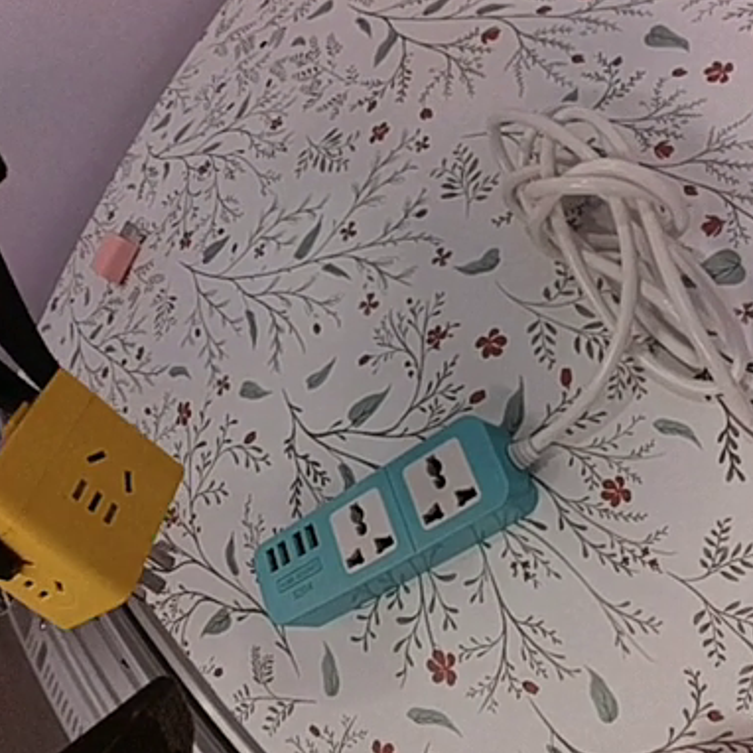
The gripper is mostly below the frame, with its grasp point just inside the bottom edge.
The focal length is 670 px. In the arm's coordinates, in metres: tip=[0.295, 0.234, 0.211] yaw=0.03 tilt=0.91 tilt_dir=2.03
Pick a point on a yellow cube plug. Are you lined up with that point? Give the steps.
Yellow cube plug: at (75, 493)
Going straight down, the gripper lands at: (707, 642)
Error right in the image ≈ -0.144 m
Error up in the image ≈ 0.049 m
Image right, in the arm's axes = (cos(yaw), sin(yaw)) = (cos(0.03), sin(0.03)) = (1.000, 0.030)
Image up, in the arm's axes = (-sin(yaw), cos(yaw)) = (-0.030, 1.000)
Move = error right × image right + error up × image up = -0.144 × (1.000, 0.030) + 0.049 × (-0.030, 1.000) = (-0.145, 0.045) m
Target = tip + move = (0.295, 0.234) + (-0.145, 0.045) = (0.150, 0.279) m
Length of the move = √((-0.145)² + 0.045²) = 0.152 m
Lined up (within 0.02 m)? 0.152 ≥ 0.02, so no
